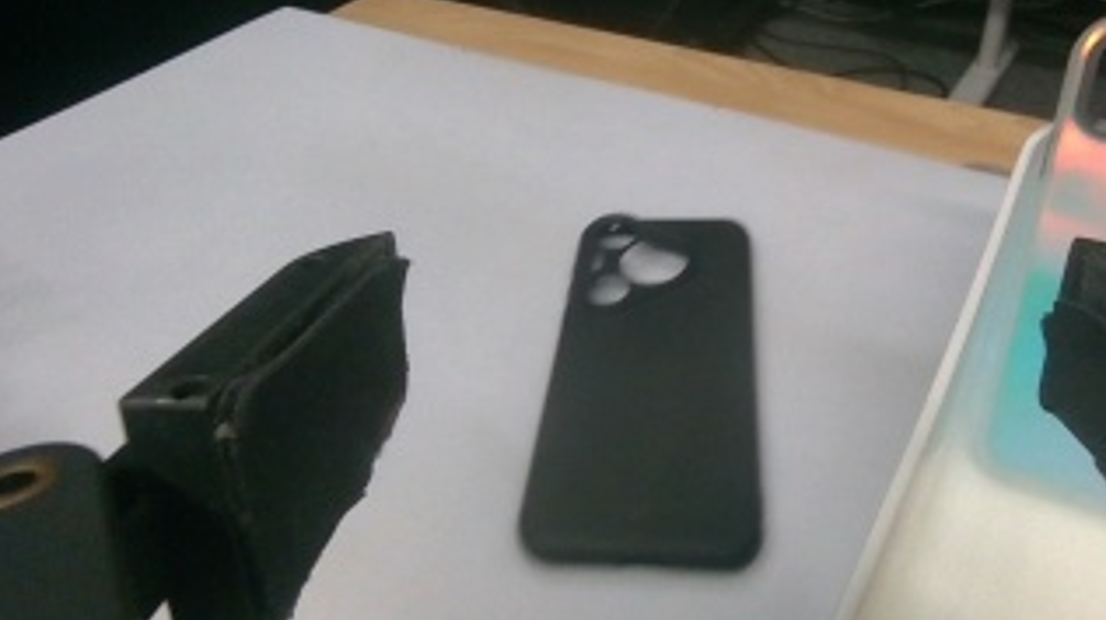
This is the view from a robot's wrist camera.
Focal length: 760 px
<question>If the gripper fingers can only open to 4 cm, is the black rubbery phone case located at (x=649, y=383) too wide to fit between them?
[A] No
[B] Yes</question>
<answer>B</answer>
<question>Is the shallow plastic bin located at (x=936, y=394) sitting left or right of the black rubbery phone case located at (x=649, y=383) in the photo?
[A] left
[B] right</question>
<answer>B</answer>
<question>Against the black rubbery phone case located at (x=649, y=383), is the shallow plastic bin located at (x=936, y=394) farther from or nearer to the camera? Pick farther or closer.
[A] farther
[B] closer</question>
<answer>B</answer>
